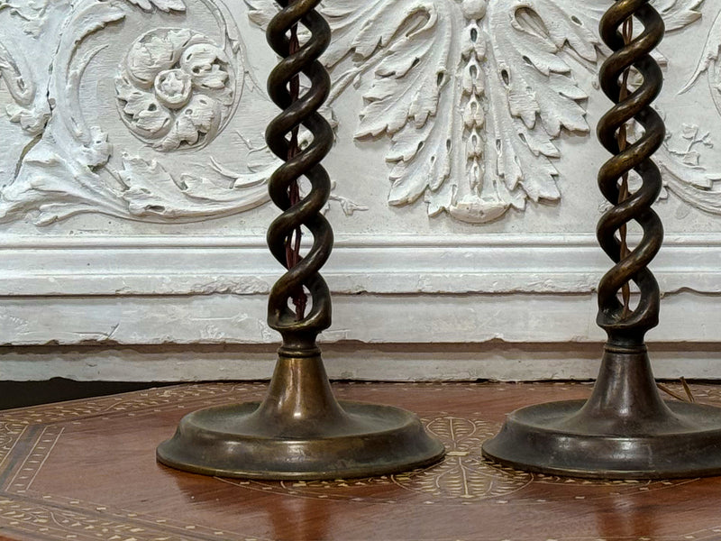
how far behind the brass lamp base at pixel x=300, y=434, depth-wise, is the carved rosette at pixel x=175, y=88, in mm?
About 241 mm
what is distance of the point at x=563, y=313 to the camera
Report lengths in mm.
About 1034 mm
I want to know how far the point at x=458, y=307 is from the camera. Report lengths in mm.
About 1034 mm
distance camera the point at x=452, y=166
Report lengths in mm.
About 1040 mm
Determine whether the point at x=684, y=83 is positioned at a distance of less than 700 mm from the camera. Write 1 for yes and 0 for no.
0
